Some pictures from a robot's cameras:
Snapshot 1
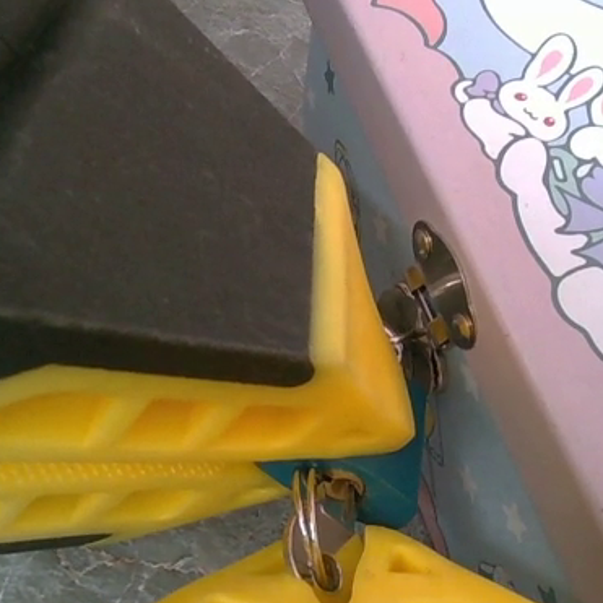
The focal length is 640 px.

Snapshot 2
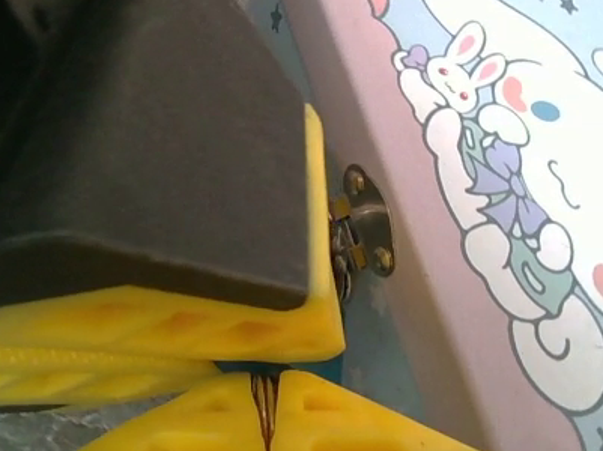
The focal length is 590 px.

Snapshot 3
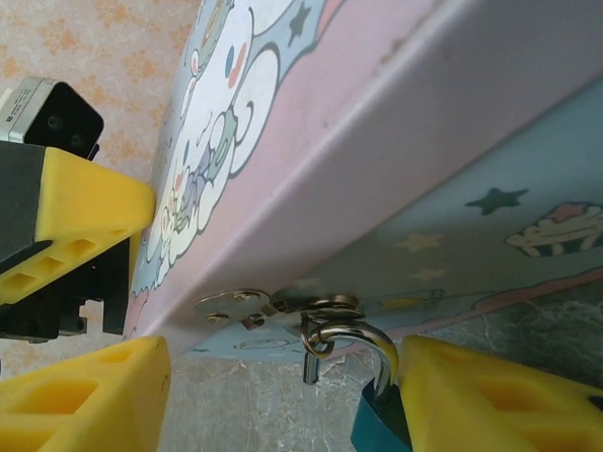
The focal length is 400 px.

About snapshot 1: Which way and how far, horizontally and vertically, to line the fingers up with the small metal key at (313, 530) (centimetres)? left 0.5 centimetres, up 1.3 centimetres
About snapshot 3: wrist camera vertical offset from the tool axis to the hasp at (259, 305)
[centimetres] up 1.7 centimetres
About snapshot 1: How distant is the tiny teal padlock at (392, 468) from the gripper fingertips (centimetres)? 1.6 centimetres
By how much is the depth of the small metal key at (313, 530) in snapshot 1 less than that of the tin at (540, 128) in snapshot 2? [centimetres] 4.3 centimetres
